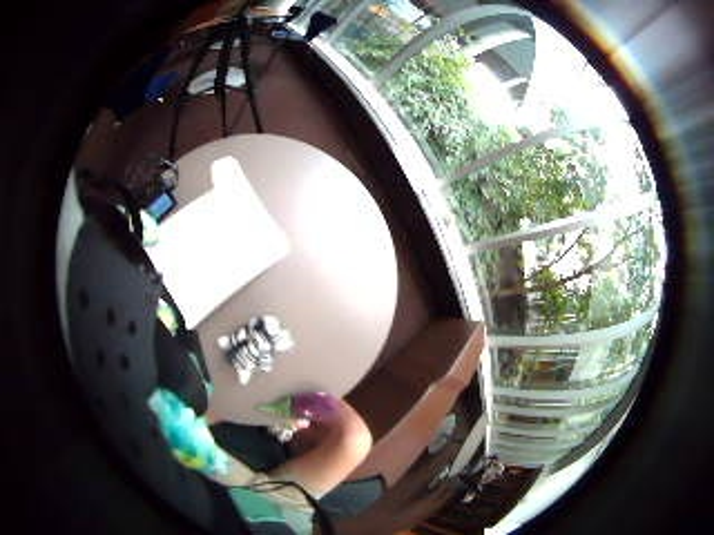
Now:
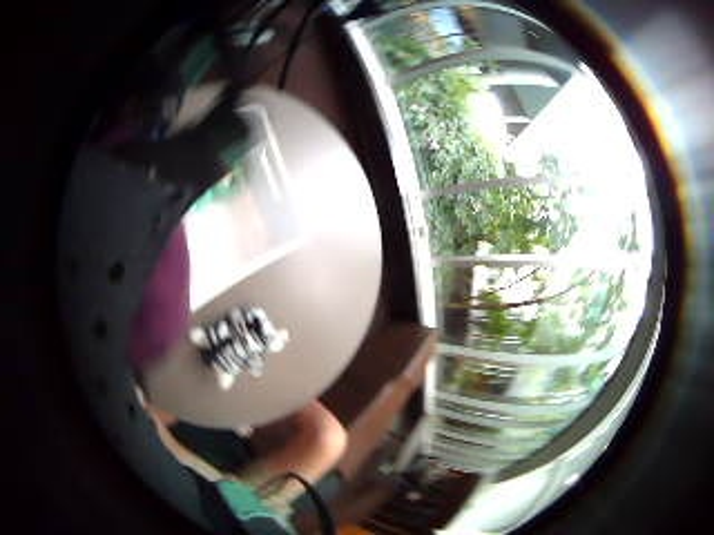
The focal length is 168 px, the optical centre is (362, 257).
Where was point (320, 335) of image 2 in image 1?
[335, 336]
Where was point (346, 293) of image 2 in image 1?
[359, 295]
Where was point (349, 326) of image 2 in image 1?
[366, 327]
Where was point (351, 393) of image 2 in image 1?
[395, 397]
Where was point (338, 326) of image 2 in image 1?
[353, 327]
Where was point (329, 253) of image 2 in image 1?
[334, 260]
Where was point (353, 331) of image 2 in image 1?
[372, 331]
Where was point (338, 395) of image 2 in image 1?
[379, 399]
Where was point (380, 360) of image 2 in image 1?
[423, 360]
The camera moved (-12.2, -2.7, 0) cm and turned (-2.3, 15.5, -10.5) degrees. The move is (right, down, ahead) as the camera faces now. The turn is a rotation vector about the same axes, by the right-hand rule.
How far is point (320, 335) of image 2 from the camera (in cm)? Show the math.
Same point in image 1: (335, 336)
Lens distortion: small
Corrected for the turn = (335, 336) rotated by (2.3, -15.5, 10.5) degrees = (271, 324)
Shift in x = 271 - 320 = -49 px
Pixels from centre = 271 - 362 = -91 px
Depth = (focal length * move right - pixels from centre * move ahead) / shift = (168 * (-12.2) - (-91) * 0) / (-49) = (-2049.6 - 0) / (-49) = -2049.6 / (-49) = 41.8 cm
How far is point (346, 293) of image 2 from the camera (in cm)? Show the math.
Same point in image 1: (359, 295)
Lens distortion: small
Corrected for the turn = (359, 295) rotated by (2.3, -15.5, 10.5) degrees = (306, 284)
Shift in x = 306 - 346 = -40 px
Pixels from centre = 306 - 362 = -56 px
Depth = (focal length * move right - pixels from centre * move ahead) / shift = (168 * (-12.2) - (-56) * 0) / (-40) = (-2049.6 - 0) / (-40) = -2049.6 / (-40) = 51.2 cm
